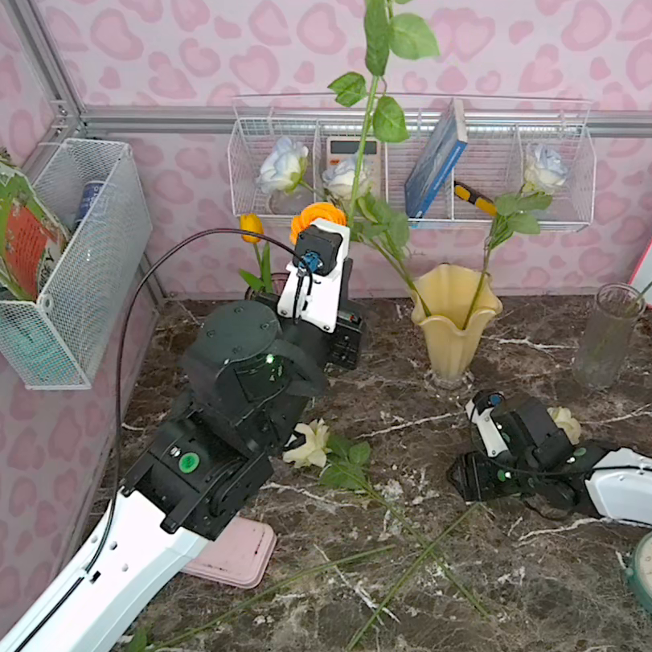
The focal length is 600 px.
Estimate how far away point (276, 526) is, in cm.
92.0
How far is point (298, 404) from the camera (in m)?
0.496
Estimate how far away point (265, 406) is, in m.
0.456
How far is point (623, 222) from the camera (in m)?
1.152
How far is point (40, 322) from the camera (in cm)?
72.1
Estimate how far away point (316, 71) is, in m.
0.935
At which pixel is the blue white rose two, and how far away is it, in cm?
(545, 170), 83.8 cm
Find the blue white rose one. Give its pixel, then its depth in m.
(283, 170), 0.806 m
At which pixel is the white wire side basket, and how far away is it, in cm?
(58, 340), 74.7 cm
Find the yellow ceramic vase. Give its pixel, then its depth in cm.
(456, 307), 99.3 cm
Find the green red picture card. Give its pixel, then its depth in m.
(22, 237), 0.770 m
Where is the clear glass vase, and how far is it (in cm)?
(612, 319), 94.9 cm
